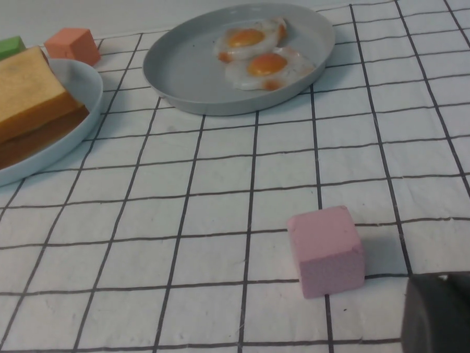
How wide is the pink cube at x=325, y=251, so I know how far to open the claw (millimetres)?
About 36 mm.
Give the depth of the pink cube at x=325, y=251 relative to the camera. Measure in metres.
About 0.247 m.
